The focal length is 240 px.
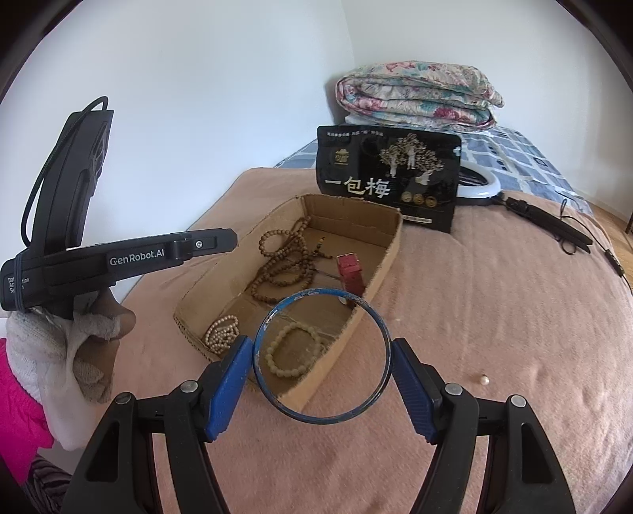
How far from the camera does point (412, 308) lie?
0.854 ft

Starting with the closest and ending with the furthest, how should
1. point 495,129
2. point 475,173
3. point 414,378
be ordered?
point 414,378 → point 475,173 → point 495,129

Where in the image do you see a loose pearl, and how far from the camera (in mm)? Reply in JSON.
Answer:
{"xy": [484, 380], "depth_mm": 180}

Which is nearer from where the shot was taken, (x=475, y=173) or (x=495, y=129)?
(x=475, y=173)

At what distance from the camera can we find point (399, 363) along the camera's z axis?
0.10 m

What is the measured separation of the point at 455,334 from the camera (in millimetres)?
226

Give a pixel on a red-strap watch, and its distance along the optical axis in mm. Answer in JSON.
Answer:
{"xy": [349, 273], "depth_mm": 237}

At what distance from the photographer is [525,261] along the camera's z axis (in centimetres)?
26.9

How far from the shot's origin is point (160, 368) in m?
0.26

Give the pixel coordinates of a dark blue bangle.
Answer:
(376, 316)

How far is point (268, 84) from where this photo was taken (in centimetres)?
58.0

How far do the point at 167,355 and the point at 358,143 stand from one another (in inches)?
16.46

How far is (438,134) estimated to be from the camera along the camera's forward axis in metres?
0.27

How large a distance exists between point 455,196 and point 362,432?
1.042 feet

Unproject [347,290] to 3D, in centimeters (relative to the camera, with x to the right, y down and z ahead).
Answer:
(2.8, 1.5, 24.0)

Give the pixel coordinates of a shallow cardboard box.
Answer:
(389, 244)

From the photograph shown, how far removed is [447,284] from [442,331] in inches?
2.72

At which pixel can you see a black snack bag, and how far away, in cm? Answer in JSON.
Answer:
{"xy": [389, 178], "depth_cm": 34.5}

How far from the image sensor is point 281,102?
66.4cm

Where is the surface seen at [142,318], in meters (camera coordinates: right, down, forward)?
(-0.293, 0.072, 0.324)

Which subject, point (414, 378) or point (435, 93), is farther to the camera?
point (435, 93)

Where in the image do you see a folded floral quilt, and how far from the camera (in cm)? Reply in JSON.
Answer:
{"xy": [419, 92], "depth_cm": 75.2}
